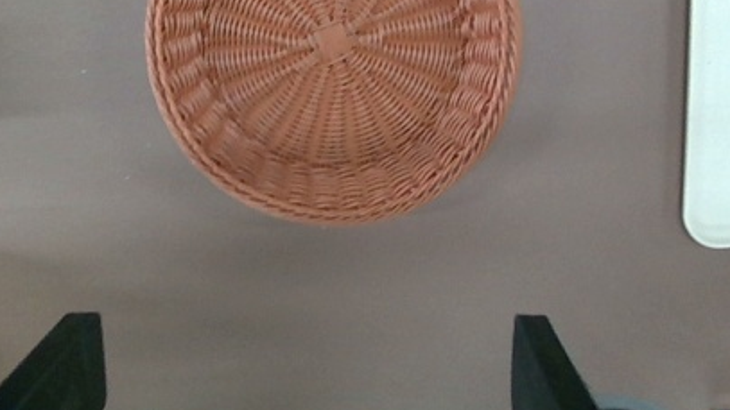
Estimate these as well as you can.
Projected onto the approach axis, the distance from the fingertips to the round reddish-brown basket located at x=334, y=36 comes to 43.3 cm.
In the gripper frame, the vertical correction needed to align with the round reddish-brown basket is 3.6 cm up.
